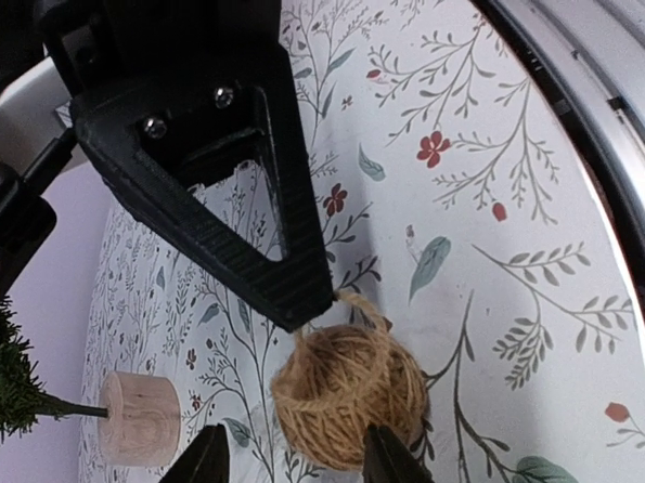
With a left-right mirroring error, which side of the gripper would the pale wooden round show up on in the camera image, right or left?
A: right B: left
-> A: right
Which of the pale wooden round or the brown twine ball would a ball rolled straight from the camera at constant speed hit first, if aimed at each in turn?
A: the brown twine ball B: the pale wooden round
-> A: the brown twine ball
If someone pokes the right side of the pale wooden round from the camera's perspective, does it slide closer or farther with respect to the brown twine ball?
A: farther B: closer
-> A: farther
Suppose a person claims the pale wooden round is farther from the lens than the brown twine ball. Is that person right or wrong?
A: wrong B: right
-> B: right
